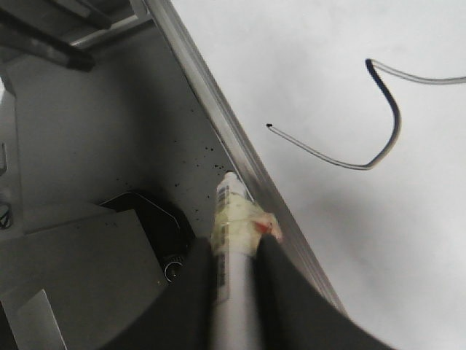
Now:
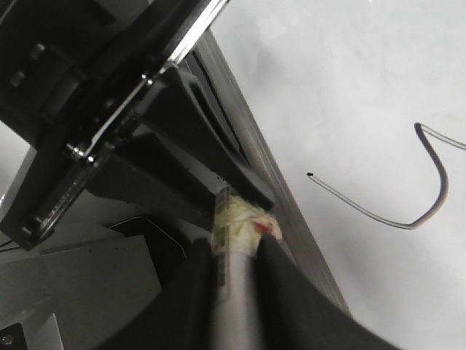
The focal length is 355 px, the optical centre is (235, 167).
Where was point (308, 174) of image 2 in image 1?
[267, 125]
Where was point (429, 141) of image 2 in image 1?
[381, 76]
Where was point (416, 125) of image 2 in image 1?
[367, 61]
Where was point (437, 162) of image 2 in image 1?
[389, 99]
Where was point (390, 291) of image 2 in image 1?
[352, 233]
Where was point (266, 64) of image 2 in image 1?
[218, 12]
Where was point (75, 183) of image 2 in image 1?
moved
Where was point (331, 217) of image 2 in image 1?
[292, 167]
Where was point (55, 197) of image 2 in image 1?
moved
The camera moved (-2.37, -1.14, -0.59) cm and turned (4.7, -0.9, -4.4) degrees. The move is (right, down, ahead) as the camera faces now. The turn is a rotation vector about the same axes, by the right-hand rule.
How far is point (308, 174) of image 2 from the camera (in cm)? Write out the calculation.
Match in image 1: (267, 125)
Lens distortion: small
Corrected for the turn = (267, 125) rotated by (-4.7, 0.9, 4.4) degrees = (274, 157)
Disparity in x = 274 − 308 = -34 px
Pixels from centre = 274 − 235 = 39 px
Depth = (focal length × move right − pixels from centre × move ahead) / disparity = (355 × (-2.37) − 39 × (-0.59)) / (-34) = (-841.35 − (-23.01)) / (-34) = -818.34 / (-34) = 24.1 cm
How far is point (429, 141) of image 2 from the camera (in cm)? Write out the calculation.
Match in image 1: (381, 76)
Lens distortion: small
Corrected for the turn = (381, 76) rotated by (-4.7, 0.9, 4.4) degrees = (391, 117)
Disparity in x = 391 − 429 = -38 px
Pixels from centre = 391 − 235 = 156 px
Depth = (focal length × move right − pixels from centre × move ahead) / disparity = (355 × (-2.37) − 156 × (-0.59)) / (-38) = (-841.35 − (-92.04)) / (-38) = -749.31 / (-38) = 19.7 cm
